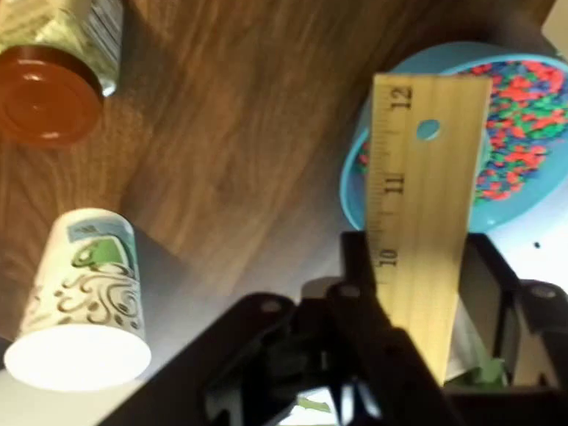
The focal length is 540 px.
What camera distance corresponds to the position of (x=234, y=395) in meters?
0.099

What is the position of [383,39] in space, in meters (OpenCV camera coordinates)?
(0.066, -0.114, 0.351)

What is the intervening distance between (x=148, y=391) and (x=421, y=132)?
96mm

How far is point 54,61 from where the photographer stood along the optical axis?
0.731 ft

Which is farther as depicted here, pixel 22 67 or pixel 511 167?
pixel 511 167

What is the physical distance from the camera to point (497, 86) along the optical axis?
0.331 meters

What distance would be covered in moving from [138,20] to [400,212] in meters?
0.229

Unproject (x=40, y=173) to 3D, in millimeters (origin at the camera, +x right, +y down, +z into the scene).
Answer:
(-173, -28, 393)

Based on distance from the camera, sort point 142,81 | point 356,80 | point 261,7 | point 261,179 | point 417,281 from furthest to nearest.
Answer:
point 261,179 > point 356,80 > point 142,81 > point 261,7 > point 417,281

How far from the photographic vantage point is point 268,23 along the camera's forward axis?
1.084ft

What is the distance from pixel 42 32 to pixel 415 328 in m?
0.187

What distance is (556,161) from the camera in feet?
1.268

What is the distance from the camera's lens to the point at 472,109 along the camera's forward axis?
0.141 m

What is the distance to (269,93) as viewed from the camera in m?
0.370

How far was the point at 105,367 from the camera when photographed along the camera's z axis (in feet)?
1.206

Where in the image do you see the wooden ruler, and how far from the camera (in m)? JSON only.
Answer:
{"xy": [421, 200], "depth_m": 0.153}

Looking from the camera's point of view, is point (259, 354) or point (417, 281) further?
point (417, 281)

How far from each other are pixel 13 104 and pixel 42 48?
0.087ft
